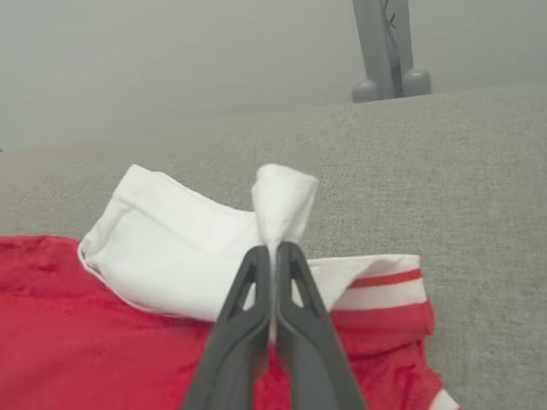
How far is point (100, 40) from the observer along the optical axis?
28.16 inches

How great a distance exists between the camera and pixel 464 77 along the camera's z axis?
0.579 meters

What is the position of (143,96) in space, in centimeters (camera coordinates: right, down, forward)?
(-25.0, -20.8, 77.0)

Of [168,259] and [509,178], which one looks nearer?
[168,259]

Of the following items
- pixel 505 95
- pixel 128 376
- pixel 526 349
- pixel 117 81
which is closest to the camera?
pixel 526 349

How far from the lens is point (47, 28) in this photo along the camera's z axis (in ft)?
2.394

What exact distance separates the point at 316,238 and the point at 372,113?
0.146m

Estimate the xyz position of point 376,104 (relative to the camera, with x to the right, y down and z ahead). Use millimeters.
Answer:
(84, -83, 335)

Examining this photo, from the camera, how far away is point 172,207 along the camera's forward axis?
163 millimetres

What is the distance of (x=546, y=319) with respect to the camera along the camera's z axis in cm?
15.2

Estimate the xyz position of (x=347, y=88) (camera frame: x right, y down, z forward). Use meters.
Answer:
(0.114, -0.183, 0.637)

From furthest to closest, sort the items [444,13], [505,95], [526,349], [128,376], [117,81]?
1. [117,81]
2. [444,13]
3. [505,95]
4. [128,376]
5. [526,349]

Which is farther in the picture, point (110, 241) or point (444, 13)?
point (444, 13)

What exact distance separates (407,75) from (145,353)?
55.2 centimetres

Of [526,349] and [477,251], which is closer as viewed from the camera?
[526,349]

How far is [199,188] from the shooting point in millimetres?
310

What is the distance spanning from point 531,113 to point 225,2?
485 mm

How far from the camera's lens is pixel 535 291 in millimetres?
162

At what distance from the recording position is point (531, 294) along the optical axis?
0.529ft

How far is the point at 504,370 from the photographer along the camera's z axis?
5.66 inches

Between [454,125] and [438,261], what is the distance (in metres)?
0.124

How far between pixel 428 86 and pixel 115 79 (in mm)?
553

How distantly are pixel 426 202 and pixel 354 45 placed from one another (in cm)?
43.7
